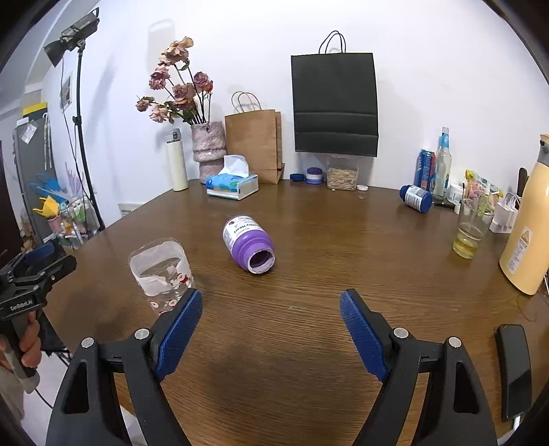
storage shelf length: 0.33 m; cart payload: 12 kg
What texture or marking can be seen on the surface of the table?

It has a wood-grain look.

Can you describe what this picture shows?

Two dark gripper arms reach over a table holding a purple and white cylinder, a clear container, bags, a vase of flowers and various bottles and cans.

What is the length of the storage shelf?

0.33 m

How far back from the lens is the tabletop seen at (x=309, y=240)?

39 cm

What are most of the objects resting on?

They are resting on a large brown table.

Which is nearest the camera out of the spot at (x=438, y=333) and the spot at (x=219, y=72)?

The spot at (x=438, y=333)

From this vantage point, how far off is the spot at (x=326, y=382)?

16 cm

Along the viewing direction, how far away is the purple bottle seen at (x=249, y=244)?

28 cm

